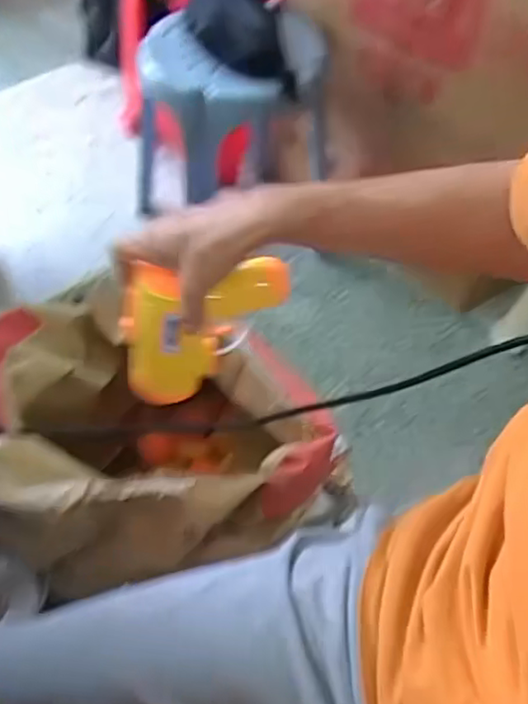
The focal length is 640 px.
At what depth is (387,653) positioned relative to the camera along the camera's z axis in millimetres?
346

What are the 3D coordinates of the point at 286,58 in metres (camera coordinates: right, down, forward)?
(0.039, -0.517, 1.160)

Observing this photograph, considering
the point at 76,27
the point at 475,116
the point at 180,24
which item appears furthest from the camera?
the point at 76,27

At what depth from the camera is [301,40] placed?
1184mm

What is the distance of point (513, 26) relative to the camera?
114.2 cm

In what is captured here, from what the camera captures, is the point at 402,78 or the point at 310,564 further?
the point at 402,78

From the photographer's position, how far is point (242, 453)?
1015mm

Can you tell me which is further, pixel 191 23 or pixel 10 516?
pixel 191 23

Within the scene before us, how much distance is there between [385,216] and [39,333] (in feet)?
1.667

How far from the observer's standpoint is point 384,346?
1.338 meters

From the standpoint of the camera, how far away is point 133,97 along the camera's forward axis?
1.682 metres

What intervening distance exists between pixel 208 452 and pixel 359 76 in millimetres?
753

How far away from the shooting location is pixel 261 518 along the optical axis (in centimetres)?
59.3

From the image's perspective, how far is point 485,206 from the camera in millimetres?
397

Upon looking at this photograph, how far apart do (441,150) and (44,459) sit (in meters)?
1.103

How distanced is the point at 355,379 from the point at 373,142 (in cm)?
49.2

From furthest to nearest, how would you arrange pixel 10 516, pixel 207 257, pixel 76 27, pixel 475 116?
pixel 76 27 → pixel 475 116 → pixel 10 516 → pixel 207 257

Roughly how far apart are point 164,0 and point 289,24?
36.8 centimetres

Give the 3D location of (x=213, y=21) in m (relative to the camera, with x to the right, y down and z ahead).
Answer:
(-0.092, -0.593, 1.180)

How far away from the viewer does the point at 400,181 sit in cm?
39.6

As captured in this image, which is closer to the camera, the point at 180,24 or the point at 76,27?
the point at 180,24

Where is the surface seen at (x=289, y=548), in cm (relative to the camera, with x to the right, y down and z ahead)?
(1.8, 13.7, 44.5)

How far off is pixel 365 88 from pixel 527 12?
0.288 meters
